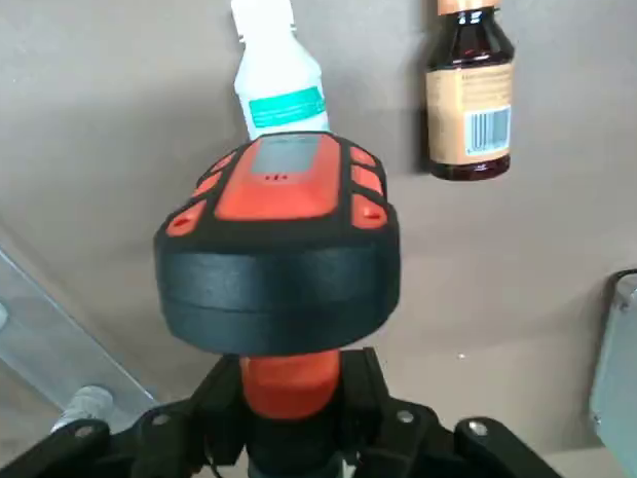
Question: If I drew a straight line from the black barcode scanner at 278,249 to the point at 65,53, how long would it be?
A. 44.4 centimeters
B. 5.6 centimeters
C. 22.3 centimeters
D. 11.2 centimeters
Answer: C. 22.3 centimeters

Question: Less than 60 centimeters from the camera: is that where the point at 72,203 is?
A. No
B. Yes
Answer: B. Yes

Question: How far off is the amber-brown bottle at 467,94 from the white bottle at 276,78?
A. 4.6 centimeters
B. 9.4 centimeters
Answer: B. 9.4 centimeters

